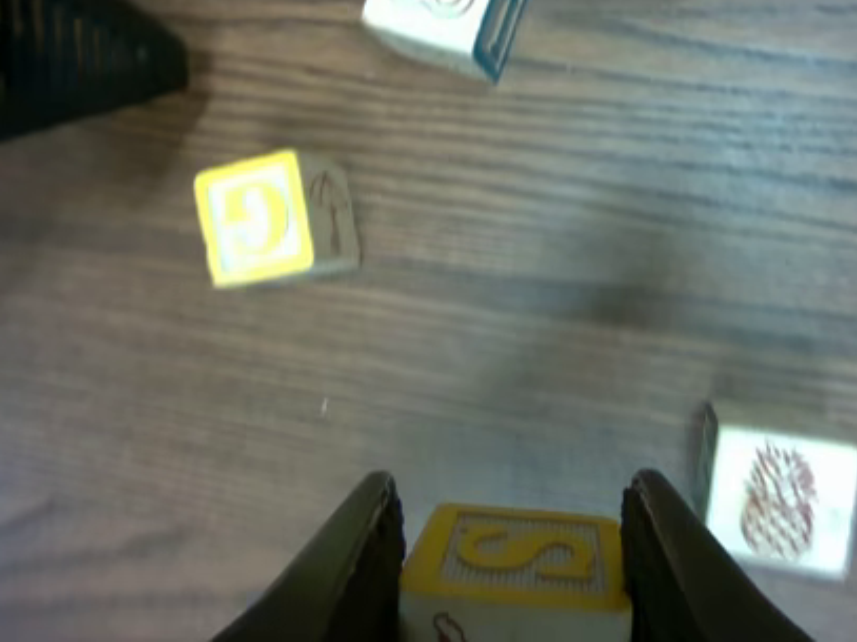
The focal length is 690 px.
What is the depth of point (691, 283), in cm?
18.2
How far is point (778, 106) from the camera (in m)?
0.177
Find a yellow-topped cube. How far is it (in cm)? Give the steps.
Location: (274, 201)
Opposite edges: (202, 230), (349, 204)
Apparent size = sqrt((349 - 202)^2 + (230 - 204)^2) = 149 px
True size: about 3.9 cm
Depth = focal length * true size / apparent size = 690 * 3.9 / 149 = 18.1 cm
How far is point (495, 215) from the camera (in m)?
0.192
